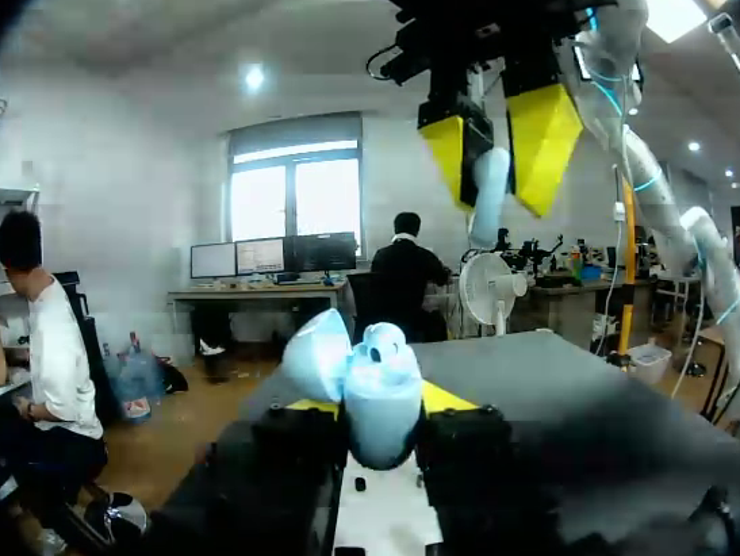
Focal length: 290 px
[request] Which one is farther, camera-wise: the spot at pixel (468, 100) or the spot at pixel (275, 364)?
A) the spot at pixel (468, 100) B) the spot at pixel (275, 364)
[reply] B) the spot at pixel (275, 364)
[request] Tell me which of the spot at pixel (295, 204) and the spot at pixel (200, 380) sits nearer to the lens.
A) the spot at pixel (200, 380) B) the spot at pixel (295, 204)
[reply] A) the spot at pixel (200, 380)
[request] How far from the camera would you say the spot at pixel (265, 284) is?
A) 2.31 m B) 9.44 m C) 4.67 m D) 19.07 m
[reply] A) 2.31 m
